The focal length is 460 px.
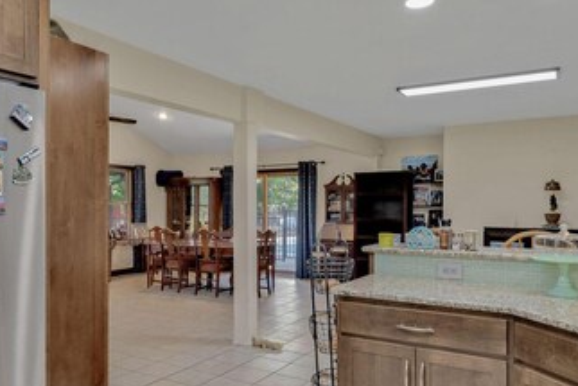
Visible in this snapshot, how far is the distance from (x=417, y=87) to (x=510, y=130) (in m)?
2.74

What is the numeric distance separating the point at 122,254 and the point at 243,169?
5590 mm

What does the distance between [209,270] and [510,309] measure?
5477 mm

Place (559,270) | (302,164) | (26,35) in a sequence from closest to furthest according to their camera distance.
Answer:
(26,35) < (559,270) < (302,164)

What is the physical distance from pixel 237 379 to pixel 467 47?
3.12 m

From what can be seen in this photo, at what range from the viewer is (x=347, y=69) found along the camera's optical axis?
400 cm

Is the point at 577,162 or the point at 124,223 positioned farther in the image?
the point at 124,223

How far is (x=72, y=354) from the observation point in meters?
2.08

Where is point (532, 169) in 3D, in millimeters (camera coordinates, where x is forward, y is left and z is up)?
(6455, -3389, 311)

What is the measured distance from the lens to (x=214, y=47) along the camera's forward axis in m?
3.36

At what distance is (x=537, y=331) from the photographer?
6.14 ft

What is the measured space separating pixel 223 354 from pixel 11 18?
3265 mm

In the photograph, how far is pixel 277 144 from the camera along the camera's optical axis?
9190 millimetres

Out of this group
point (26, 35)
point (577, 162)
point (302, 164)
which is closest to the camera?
point (26, 35)

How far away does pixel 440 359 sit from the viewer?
210 centimetres

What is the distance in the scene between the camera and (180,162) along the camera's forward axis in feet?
33.5

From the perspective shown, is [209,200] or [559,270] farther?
[209,200]

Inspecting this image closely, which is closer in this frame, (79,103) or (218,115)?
(79,103)

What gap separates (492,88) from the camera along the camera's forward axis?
472 cm

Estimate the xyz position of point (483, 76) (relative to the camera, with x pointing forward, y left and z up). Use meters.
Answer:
(4.27, -1.79, 1.06)

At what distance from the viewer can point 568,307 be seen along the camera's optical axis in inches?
78.6

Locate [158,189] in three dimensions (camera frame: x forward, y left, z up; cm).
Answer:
(987, 284, 6)

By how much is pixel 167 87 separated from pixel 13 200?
207cm
